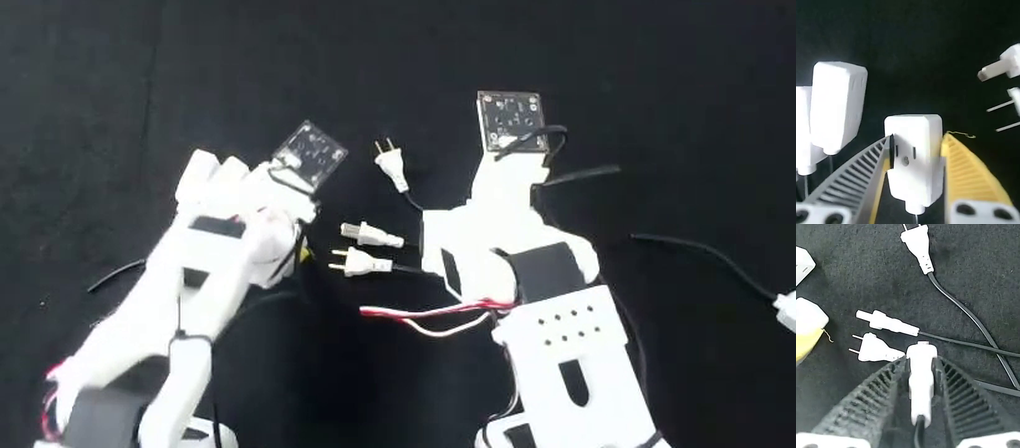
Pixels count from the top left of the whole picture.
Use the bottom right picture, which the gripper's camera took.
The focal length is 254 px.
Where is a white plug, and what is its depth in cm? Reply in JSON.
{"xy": [921, 380], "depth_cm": 11.9}
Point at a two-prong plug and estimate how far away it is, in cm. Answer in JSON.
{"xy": [876, 352], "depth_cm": 20.8}
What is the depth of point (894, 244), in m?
0.23
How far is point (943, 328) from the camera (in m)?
0.21
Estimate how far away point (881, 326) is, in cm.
21.3
